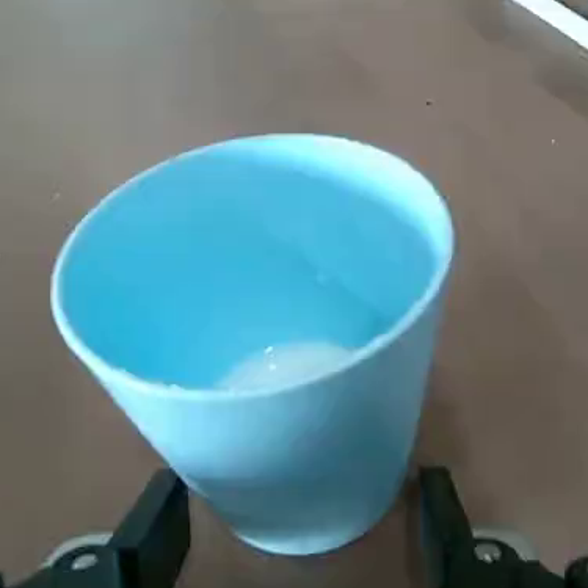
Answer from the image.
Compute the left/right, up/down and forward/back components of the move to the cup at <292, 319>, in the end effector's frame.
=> 0.5 cm to the left, then 4.0 cm up, then 1.7 cm forward
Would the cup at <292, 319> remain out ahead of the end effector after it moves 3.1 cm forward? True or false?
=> False
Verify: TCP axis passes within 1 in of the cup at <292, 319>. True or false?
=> False
